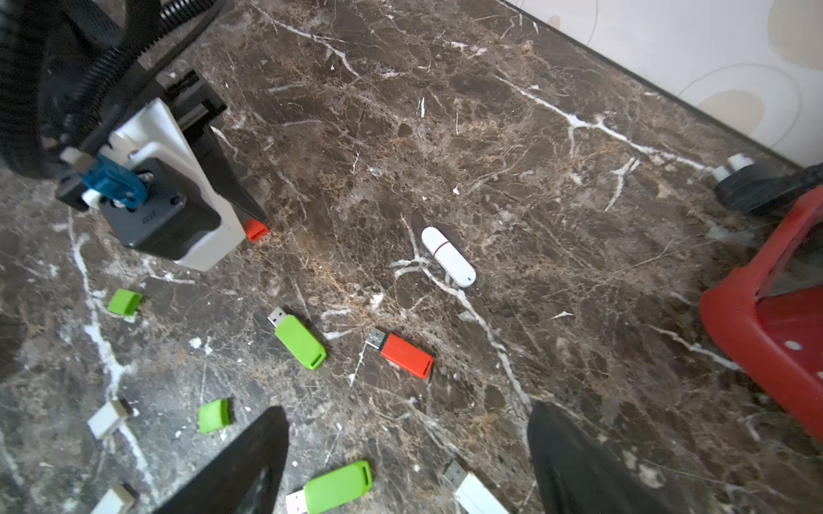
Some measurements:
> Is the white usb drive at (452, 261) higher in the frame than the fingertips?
Yes.
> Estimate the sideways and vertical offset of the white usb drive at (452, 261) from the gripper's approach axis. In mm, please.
In the gripper's own frame, pointing the fingers straight at the white usb drive at (452, 261) calls for a shift of 33 mm to the right and 24 mm down.
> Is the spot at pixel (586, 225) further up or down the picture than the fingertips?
In the picture, the spot at pixel (586, 225) appears further up.
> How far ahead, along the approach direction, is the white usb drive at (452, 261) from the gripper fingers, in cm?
The axial distance from the jaws to the white usb drive at (452, 261) is 15.3 cm.
